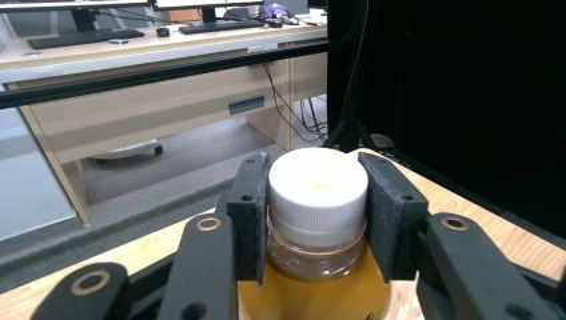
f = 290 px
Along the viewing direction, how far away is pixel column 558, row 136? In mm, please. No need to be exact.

~991 mm

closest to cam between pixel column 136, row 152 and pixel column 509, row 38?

pixel column 509, row 38

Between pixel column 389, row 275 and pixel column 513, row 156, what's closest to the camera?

pixel column 389, row 275

